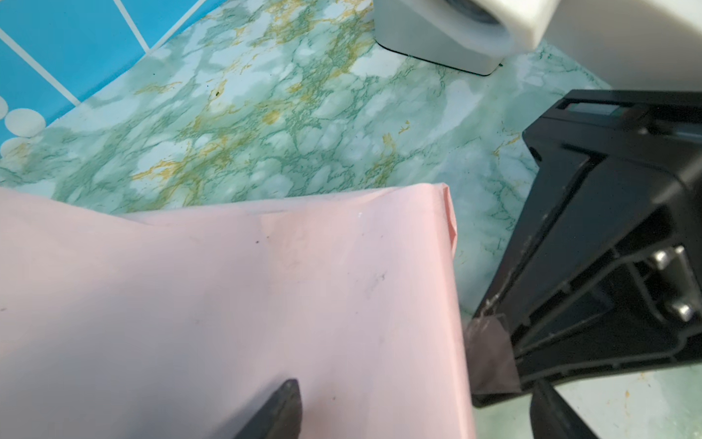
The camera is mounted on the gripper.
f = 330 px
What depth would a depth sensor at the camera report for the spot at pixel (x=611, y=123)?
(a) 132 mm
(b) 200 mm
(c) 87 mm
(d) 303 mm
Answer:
c
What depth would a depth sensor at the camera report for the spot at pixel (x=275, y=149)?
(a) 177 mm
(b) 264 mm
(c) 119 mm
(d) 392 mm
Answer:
b
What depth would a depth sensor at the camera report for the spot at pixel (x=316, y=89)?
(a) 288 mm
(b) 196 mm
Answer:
a
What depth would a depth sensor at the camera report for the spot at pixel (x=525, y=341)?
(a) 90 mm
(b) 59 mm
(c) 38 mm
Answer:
a
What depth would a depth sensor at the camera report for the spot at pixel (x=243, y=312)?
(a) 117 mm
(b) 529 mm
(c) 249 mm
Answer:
a
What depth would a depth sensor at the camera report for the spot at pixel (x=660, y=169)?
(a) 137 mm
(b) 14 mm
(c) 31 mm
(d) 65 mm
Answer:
d
